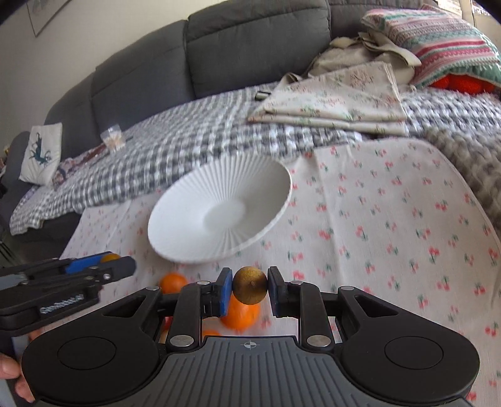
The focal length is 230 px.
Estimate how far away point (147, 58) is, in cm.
79.0
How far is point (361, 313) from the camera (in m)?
0.07
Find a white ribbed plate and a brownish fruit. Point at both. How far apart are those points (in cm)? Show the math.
White ribbed plate: pixel (225, 205), depth ≈ 36.4 cm
Brownish fruit: pixel (249, 280), depth ≈ 13.2 cm
Gap in the image plane ≈ 6.7 cm
Depth gap = 36.4 - 13.2 = 23.2 cm
Total distance = sqrt(gap in the image plane^2 + depth gap^2) = sqrt(6.7^2 + 23.2^2) = 24.1 cm
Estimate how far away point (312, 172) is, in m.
0.36
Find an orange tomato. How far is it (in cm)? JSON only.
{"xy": [242, 315], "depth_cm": 19.8}
